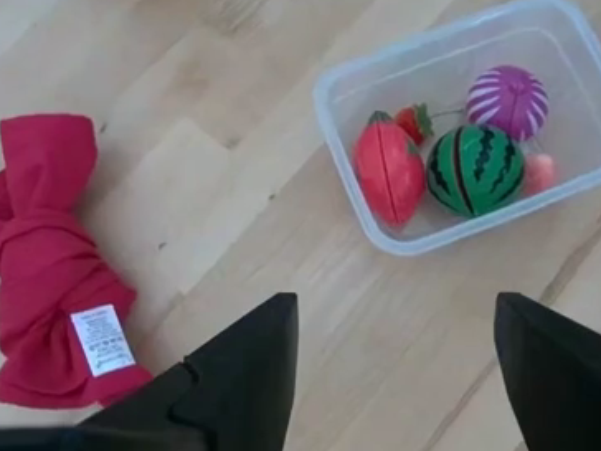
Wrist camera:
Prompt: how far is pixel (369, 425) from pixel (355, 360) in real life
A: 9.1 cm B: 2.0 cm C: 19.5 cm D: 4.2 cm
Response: D

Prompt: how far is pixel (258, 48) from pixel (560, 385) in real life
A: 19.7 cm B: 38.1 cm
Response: B

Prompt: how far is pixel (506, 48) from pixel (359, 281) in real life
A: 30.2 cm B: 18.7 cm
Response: B

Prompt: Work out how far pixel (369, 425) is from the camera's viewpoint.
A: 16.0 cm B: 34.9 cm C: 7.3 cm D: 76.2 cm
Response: B

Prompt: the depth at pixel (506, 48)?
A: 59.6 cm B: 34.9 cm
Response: B

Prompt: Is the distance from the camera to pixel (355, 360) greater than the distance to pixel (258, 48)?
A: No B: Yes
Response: A

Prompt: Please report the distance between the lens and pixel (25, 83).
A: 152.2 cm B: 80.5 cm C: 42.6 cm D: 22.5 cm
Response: C

